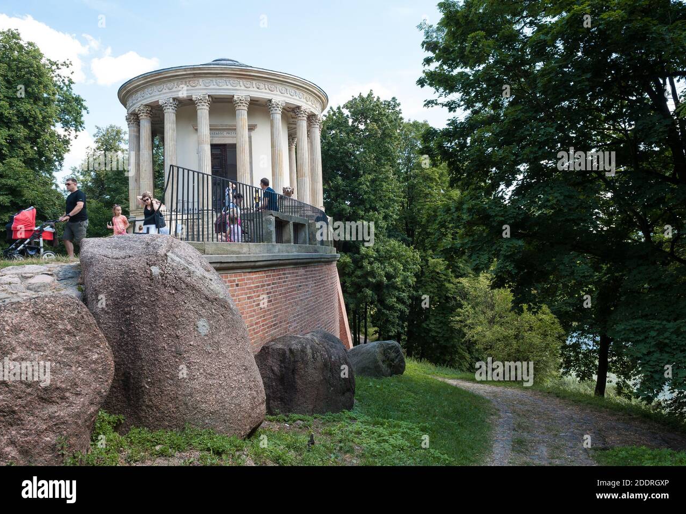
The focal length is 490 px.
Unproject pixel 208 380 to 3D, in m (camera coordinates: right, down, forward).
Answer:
(-1.52, 1.39, 5.52)

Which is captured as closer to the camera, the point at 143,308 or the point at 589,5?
the point at 143,308

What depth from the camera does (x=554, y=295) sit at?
44.0 ft

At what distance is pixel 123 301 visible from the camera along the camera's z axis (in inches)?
212

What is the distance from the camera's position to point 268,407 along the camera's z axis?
807cm

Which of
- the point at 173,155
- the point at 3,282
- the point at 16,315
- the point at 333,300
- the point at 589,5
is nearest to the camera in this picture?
the point at 16,315

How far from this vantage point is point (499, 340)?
81.2 ft

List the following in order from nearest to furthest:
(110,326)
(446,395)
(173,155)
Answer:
(110,326) < (446,395) < (173,155)

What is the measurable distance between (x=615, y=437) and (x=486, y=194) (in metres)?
6.21

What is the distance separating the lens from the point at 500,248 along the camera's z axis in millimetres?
10532

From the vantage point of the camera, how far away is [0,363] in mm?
4115

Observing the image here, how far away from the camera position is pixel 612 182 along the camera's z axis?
1097cm

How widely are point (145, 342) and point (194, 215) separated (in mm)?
5267

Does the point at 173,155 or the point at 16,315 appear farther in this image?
the point at 173,155

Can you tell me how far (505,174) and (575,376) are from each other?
11.3 metres

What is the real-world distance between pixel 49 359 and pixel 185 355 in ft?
4.52

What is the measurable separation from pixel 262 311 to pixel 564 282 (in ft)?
25.9

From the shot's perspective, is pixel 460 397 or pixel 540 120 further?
pixel 460 397

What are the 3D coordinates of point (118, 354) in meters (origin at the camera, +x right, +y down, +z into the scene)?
(-2.43, 1.06, 5.31)

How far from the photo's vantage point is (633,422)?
40.0 ft

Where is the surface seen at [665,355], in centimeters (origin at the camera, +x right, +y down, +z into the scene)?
(551, 168, 831)

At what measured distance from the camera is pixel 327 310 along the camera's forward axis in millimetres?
16159
